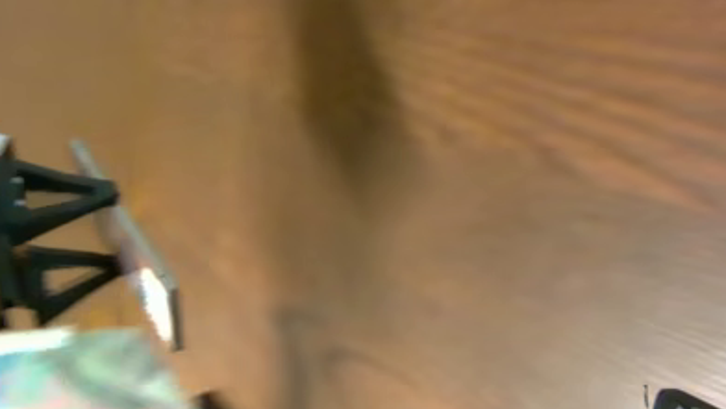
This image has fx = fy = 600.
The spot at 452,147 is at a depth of sixteen inches.
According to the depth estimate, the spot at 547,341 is fourteen inches from the camera.
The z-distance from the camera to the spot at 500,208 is fifteen inches.
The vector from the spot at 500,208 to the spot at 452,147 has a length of two inches.
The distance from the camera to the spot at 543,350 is fourteen inches.
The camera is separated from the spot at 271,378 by twenty-four inches.
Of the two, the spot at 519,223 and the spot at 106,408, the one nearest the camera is the spot at 519,223.
